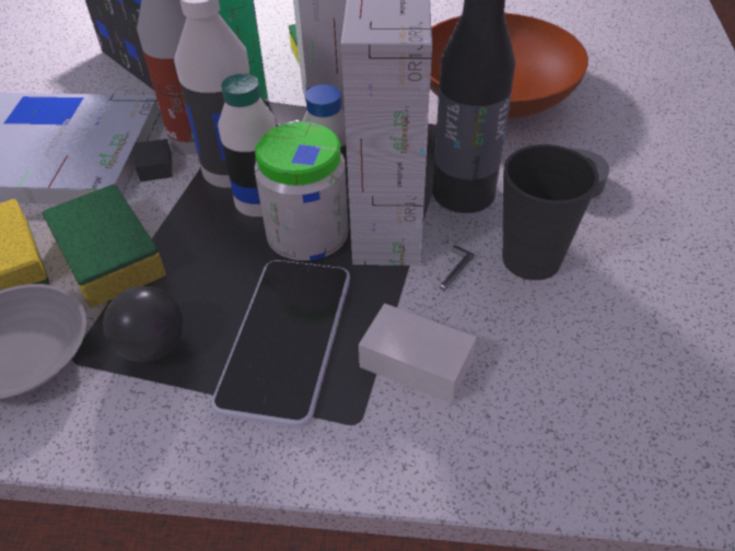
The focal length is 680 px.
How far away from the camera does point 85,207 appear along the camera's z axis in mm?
595

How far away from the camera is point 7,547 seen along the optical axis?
3.525ft

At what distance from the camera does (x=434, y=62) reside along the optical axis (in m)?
0.774

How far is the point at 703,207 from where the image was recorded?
630mm

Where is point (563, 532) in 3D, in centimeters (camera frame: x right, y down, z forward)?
(12.3, 16.2, 42.9)

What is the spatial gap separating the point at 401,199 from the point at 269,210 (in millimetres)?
109

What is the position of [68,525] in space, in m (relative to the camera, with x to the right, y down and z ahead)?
(-0.478, 0.399, 1.096)

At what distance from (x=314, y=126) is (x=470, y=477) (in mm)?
298

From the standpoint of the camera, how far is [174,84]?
2.098ft

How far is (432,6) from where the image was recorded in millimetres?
910

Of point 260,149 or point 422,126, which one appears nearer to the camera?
point 422,126

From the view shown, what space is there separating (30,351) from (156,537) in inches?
25.97

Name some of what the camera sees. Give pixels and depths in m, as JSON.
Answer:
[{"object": "bottle", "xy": [243, 137], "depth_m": 0.569}, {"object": "box", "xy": [386, 126], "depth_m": 0.482}, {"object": "jar", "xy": [302, 190], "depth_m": 0.531}]

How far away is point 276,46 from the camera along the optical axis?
0.845m

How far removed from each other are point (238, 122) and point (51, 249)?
20.8 cm

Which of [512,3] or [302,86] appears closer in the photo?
[302,86]

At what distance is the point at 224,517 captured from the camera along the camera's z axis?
1.523ft

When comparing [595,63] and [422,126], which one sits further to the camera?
[595,63]
